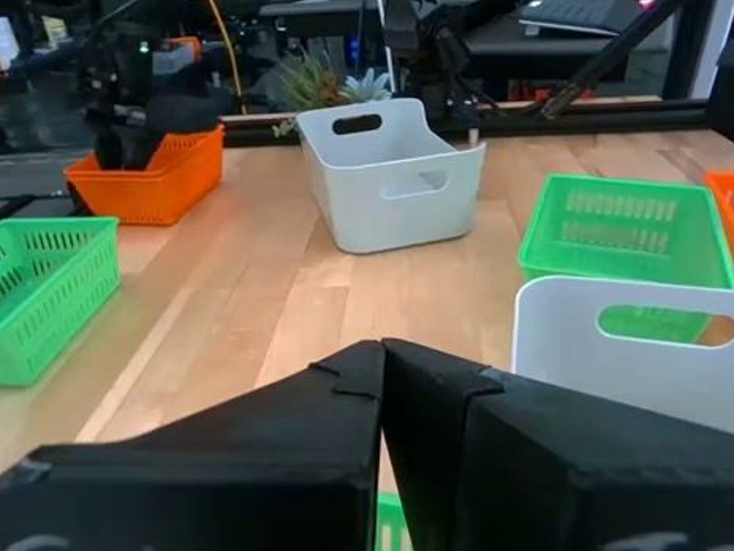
[request] Checking: how far is the surface at column 706, row 263 from the surface at column 173, row 102?
Options: 65.2 cm | 43.9 cm
[reply] 43.9 cm
[request] I want to know how far the surface at column 499, row 304 is from the camera.
Options: 18.3 cm | 4.1 cm | 38.7 cm | 8.6 cm
[reply] 38.7 cm
[request] Is the surface at column 706, row 263 more than 20 cm from where the picture was taken?
Options: Yes | No
[reply] Yes
[request] The surface at column 725, row 193 closer than 20 cm to the lens?
Options: Yes | No
[reply] No
[request] Is it the surface at column 90, row 320 or the surface at column 103, row 138 that's closer to the camera?
Options: the surface at column 90, row 320 | the surface at column 103, row 138
[reply] the surface at column 90, row 320
